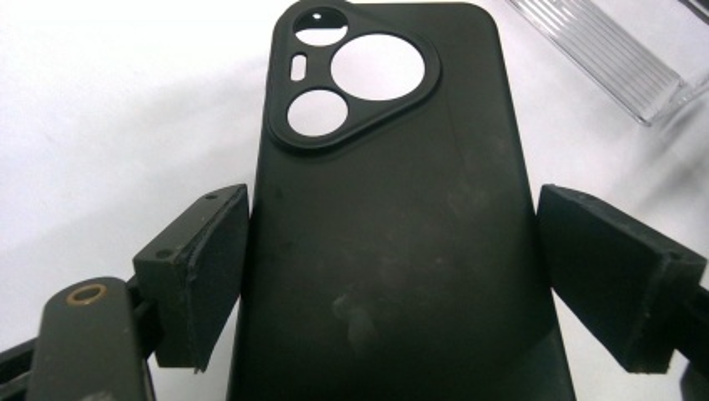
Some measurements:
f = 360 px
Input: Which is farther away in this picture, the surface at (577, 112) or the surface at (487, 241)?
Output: The surface at (577, 112), by depth.
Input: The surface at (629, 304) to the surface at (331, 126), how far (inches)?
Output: Just about 6.5 inches.
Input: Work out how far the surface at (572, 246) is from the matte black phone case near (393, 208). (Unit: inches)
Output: My estimate is 1.6 inches.
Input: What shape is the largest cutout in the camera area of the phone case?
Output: The largest cutout is round.
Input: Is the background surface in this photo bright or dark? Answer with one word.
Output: Bright
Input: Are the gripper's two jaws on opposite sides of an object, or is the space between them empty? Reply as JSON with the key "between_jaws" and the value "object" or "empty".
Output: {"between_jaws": "object"}
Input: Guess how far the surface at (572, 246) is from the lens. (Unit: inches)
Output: Estimated at 3.1 inches.
